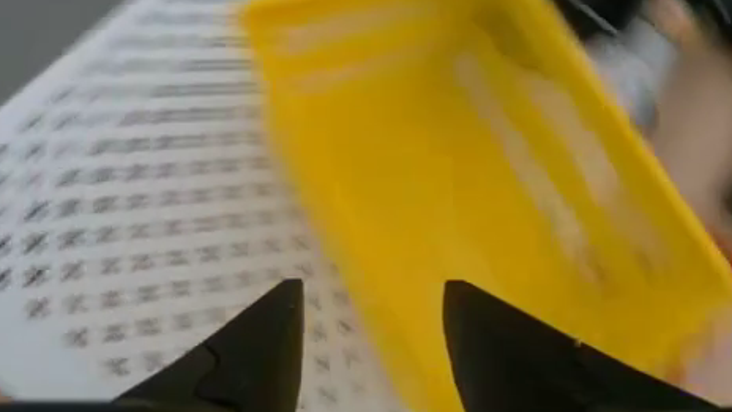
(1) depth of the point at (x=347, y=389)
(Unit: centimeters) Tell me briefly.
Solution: 21.5 centimetres or so.
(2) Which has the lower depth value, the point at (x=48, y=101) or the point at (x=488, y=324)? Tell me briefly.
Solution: The point at (x=488, y=324), by the look of it.
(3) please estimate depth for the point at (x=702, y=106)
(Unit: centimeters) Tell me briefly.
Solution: Roughly 49.9 centimetres from the viewpoint.
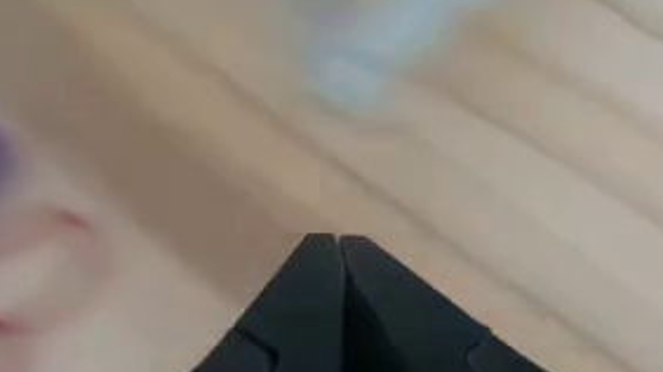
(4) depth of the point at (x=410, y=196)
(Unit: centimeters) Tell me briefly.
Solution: 21.3 centimetres or so.
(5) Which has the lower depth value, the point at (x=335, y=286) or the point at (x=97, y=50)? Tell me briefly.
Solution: The point at (x=335, y=286), by the look of it.
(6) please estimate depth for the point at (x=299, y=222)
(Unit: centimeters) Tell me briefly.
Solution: Roughly 21.0 centimetres from the viewpoint.
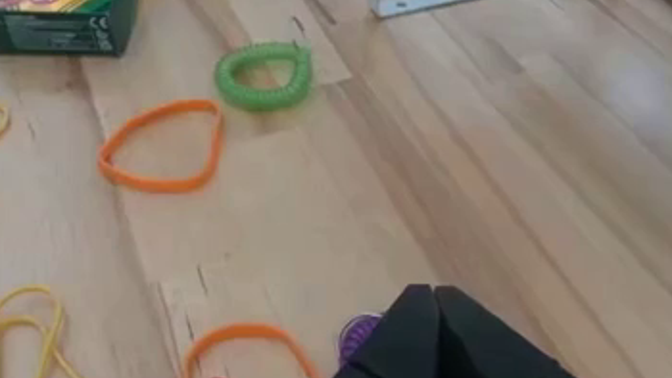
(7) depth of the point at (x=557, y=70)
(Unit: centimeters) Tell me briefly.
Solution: 36.2 centimetres or so.
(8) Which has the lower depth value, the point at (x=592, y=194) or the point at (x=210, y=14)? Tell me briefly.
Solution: The point at (x=592, y=194), by the look of it.
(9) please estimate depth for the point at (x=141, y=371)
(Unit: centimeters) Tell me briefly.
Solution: Roughly 23.4 centimetres from the viewpoint.
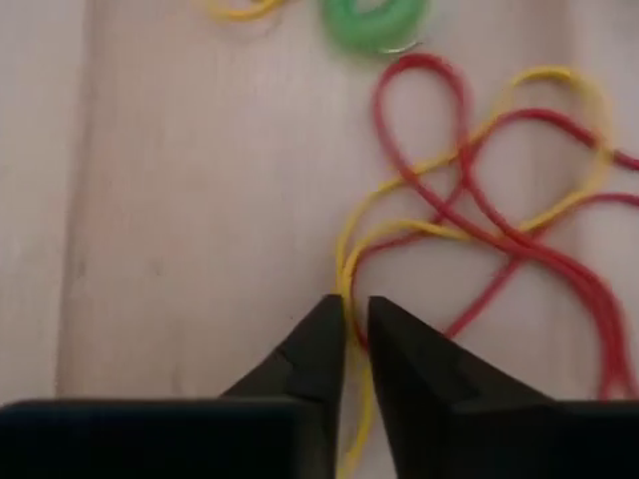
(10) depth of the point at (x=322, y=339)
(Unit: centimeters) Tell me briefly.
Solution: 7.9 centimetres or so.
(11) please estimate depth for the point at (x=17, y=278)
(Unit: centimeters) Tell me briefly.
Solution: Roughly 11.1 centimetres from the viewpoint.
